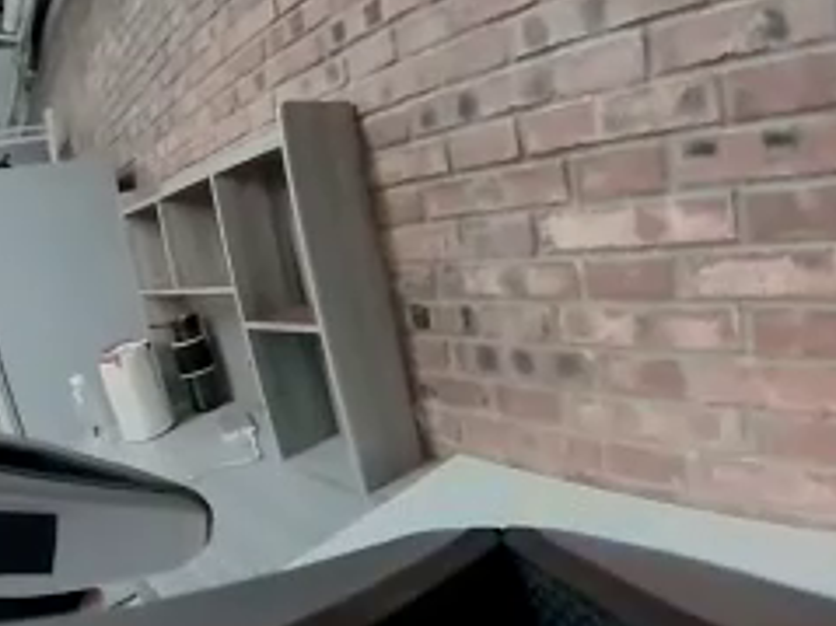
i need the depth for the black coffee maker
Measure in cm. Looks like 121.0cm.
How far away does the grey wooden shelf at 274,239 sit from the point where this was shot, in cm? It's about 92.1cm away.
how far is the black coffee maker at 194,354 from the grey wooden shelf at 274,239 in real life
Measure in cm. I get 52.5cm.
